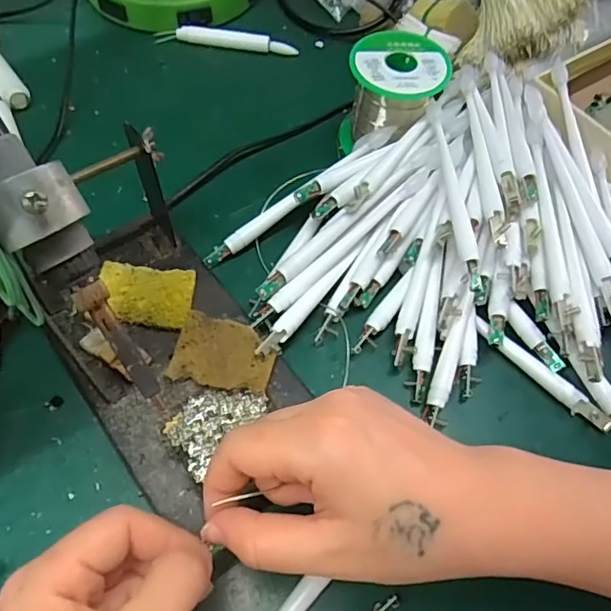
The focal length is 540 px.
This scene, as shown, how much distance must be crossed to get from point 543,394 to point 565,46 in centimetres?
27.8

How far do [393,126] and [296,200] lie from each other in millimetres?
92

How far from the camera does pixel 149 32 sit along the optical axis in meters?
0.45

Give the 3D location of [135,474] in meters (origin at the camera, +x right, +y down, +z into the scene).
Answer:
(-0.087, 0.087, 0.277)

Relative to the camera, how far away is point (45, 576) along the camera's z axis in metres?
0.19

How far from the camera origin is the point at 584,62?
414 millimetres

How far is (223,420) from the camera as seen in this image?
286 mm

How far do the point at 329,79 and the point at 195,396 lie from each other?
0.28m

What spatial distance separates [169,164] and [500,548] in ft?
1.04

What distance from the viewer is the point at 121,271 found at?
12.89 inches

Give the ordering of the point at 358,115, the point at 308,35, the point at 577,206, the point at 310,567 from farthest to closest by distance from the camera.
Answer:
the point at 308,35 → the point at 358,115 → the point at 577,206 → the point at 310,567

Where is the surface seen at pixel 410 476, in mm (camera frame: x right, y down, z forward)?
(40, 64, 203)

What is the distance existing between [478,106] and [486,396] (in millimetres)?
201

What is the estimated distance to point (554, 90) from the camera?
1.247 ft

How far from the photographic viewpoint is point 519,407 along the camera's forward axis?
0.32 m

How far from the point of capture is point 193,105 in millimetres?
421

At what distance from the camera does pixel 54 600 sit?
185mm

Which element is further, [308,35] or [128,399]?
[308,35]

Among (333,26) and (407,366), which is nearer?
(407,366)

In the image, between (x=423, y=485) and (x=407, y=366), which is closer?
(x=423, y=485)

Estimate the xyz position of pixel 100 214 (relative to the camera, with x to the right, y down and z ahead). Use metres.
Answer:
(-0.142, -0.063, 0.375)

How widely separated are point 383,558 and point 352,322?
15.9 centimetres

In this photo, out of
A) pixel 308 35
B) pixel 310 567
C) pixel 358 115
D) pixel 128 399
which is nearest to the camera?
pixel 310 567
